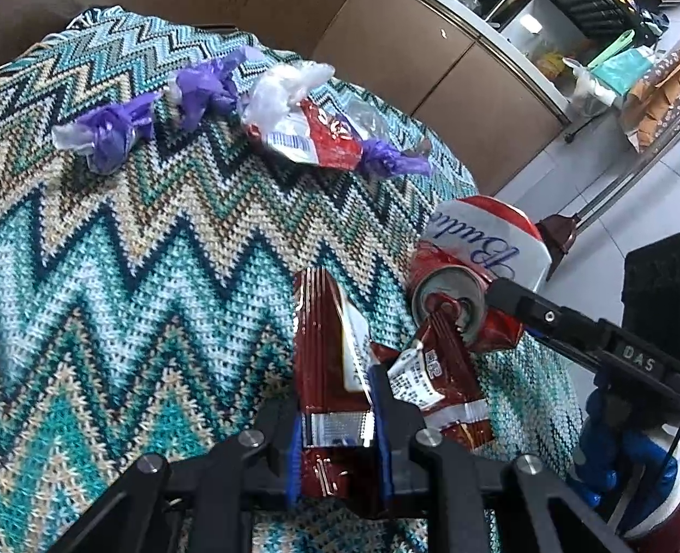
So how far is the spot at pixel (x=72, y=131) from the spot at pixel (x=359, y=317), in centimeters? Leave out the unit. 15.6
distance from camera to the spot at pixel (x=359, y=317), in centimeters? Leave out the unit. 12.7
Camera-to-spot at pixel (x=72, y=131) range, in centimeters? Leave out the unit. 10.6
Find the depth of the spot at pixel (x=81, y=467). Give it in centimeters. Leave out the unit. 7.3
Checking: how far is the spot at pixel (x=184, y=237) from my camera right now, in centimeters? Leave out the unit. 15.2
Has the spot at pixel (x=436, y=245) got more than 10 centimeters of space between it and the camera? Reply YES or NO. YES
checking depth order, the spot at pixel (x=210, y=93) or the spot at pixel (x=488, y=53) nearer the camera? spot at pixel (x=210, y=93)
